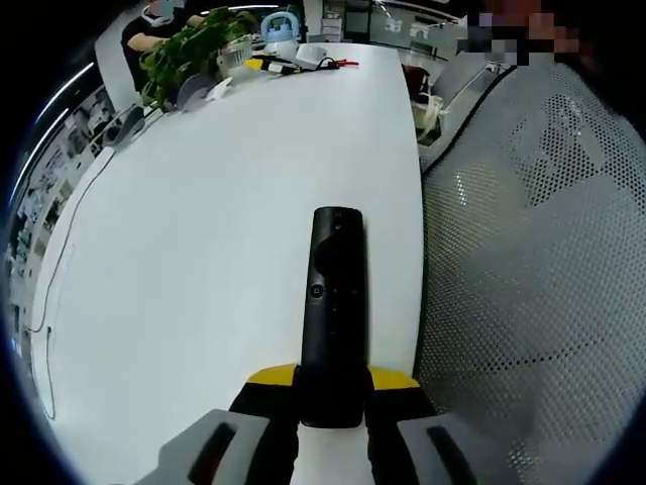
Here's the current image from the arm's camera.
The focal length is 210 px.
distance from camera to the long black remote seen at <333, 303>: 11.6 cm
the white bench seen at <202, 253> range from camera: 15.7 cm
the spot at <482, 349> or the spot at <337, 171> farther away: the spot at <337, 171>
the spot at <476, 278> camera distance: 12.2 cm
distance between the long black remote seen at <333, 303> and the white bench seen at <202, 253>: 12.3 cm
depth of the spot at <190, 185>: 19.6 cm
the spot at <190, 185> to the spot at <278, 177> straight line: 11.2 cm
